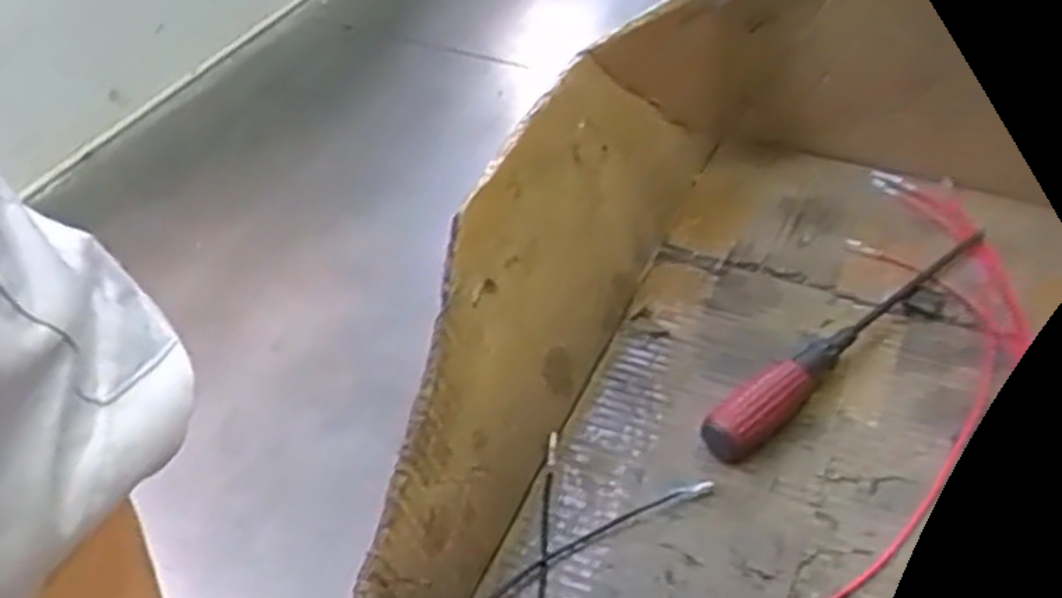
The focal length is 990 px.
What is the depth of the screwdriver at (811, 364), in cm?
62.3
